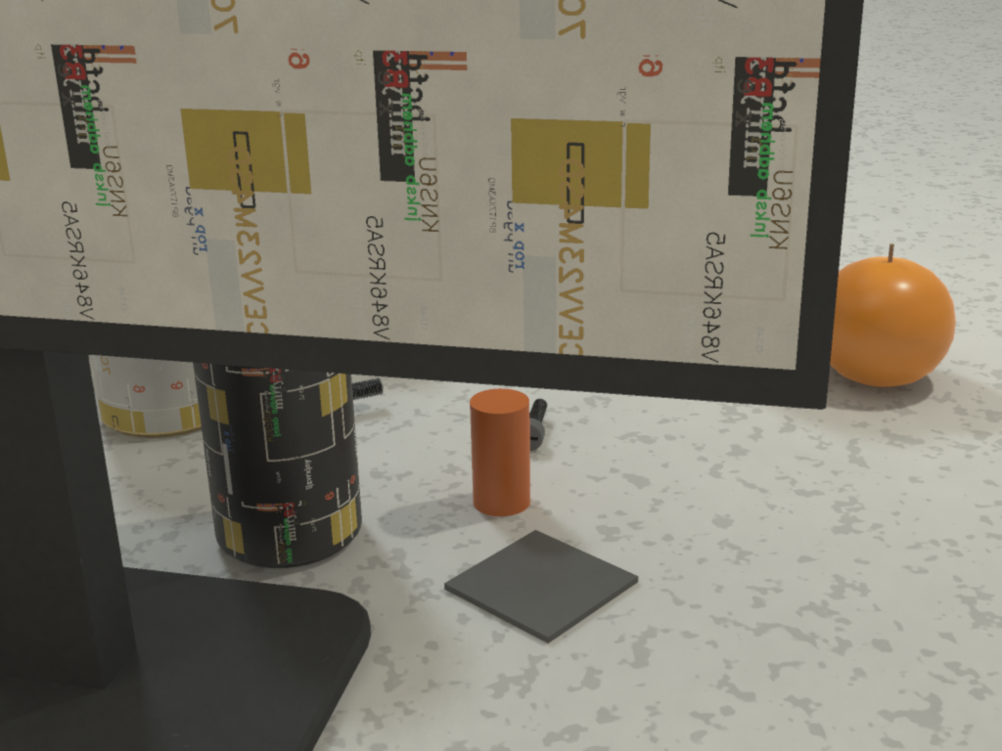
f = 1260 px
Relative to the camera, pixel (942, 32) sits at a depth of 1.824 m.
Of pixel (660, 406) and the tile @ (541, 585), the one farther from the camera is pixel (660, 406).
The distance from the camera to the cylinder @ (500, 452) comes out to 0.575 m.
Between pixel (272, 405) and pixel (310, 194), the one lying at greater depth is pixel (272, 405).
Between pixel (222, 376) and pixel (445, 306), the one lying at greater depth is pixel (222, 376).
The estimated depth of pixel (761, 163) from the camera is 0.322 m.
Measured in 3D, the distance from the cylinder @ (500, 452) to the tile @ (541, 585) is 0.072 m.
